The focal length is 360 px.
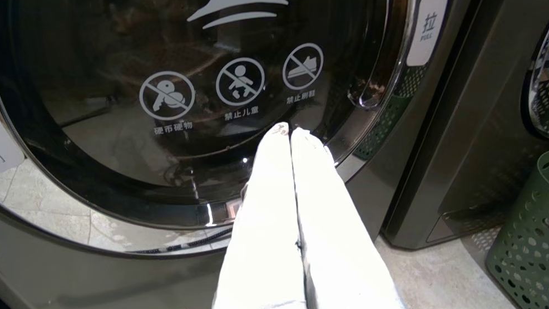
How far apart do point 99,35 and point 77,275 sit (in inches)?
12.51

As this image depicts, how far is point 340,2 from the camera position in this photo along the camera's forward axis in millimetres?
381

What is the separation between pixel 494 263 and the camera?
2.711ft

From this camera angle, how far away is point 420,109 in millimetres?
550

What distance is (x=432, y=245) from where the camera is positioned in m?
0.897

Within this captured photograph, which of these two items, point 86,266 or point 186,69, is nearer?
point 186,69

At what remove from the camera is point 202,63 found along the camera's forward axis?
346 mm

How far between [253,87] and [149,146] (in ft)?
0.416

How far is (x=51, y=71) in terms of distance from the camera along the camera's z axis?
0.291 meters

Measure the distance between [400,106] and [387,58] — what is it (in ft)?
0.282

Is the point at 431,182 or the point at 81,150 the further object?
the point at 431,182

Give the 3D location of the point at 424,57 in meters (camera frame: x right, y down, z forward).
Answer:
(0.186, -0.121, 0.470)

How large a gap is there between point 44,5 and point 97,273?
0.338 meters

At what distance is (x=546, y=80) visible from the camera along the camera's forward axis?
58.2 centimetres

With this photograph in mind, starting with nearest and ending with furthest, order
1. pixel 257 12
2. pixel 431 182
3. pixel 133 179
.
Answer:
pixel 257 12 < pixel 133 179 < pixel 431 182

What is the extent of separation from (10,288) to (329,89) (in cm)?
46.1

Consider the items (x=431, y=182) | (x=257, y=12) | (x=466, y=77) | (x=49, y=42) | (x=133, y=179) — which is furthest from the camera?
(x=431, y=182)

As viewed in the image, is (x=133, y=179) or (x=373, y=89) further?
(x=373, y=89)

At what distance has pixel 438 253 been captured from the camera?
0.887 meters

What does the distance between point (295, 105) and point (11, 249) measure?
357 mm

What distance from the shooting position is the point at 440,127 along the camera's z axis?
63.8 cm

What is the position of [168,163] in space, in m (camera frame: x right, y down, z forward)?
(-0.120, 0.010, 0.404)

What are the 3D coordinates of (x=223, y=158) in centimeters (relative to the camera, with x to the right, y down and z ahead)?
(-6.2, 0.5, 43.3)
